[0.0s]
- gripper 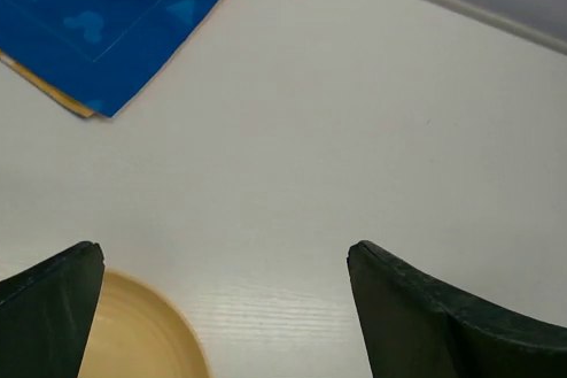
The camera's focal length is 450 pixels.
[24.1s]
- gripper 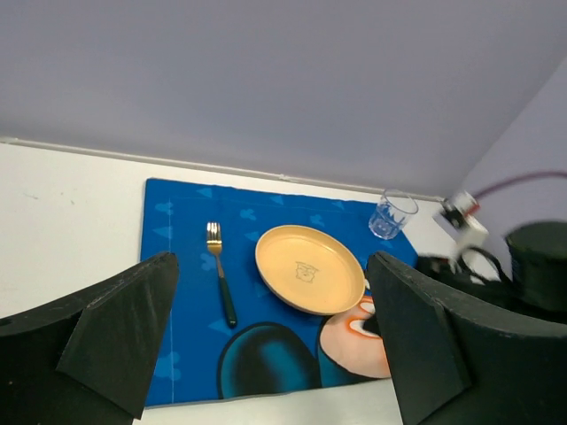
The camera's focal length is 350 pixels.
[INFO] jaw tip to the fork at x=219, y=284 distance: 39.7 centimeters
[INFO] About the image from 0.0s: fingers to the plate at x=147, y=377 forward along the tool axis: 2.2 centimeters
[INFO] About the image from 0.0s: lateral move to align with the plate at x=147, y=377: 6.3 centimeters left
